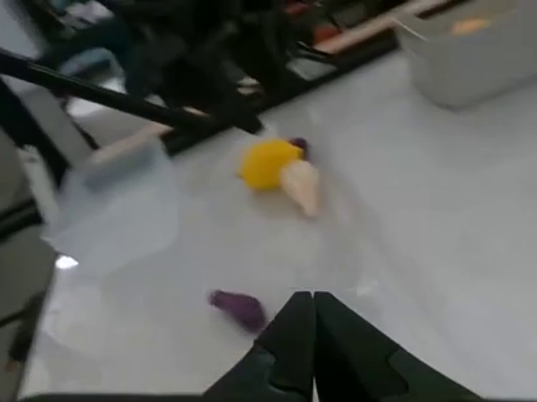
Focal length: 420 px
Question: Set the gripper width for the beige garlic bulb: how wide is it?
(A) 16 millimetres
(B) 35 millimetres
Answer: B

